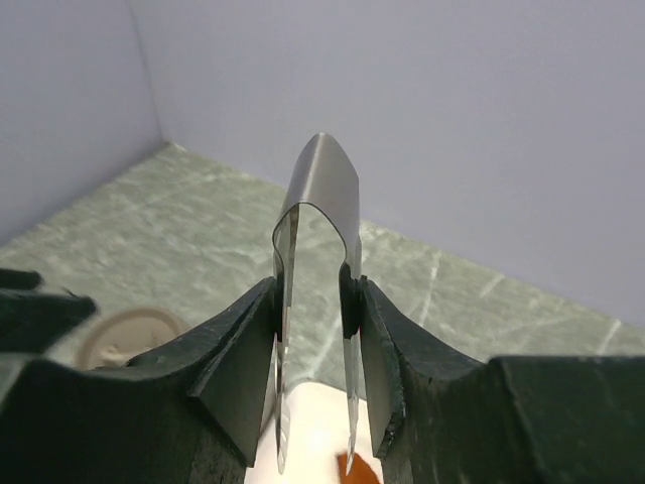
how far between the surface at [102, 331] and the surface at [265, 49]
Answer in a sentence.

Between the surface at [102, 331] and the surface at [265, 49], the distance is 41.8 centimetres.

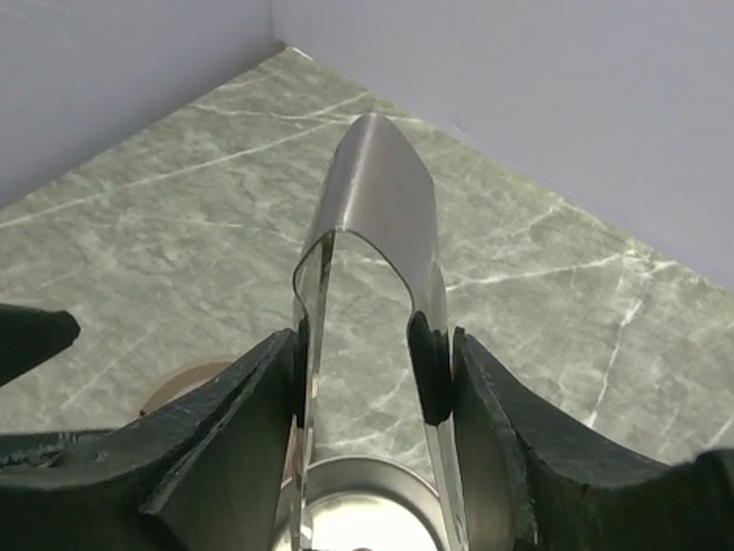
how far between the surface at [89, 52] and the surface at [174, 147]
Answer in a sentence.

Between the surface at [89, 52] and the surface at [174, 147], the distance is 10.3 centimetres.

